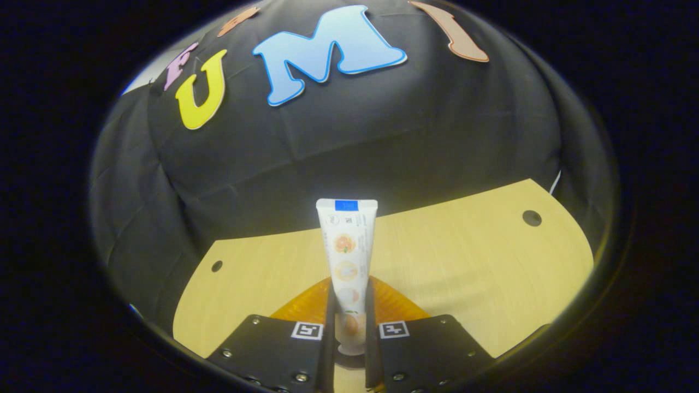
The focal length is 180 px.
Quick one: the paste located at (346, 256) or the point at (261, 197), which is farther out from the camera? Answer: The point at (261, 197), I'd say.
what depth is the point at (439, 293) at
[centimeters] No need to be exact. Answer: 20 centimeters or so.
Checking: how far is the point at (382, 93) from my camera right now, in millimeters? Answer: About 282 millimeters from the camera.
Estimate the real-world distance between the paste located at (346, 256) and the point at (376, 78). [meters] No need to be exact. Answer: I get 0.38 meters.
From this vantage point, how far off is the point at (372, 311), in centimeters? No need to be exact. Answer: I'd estimate 9 centimeters.
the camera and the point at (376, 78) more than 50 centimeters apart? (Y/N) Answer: N
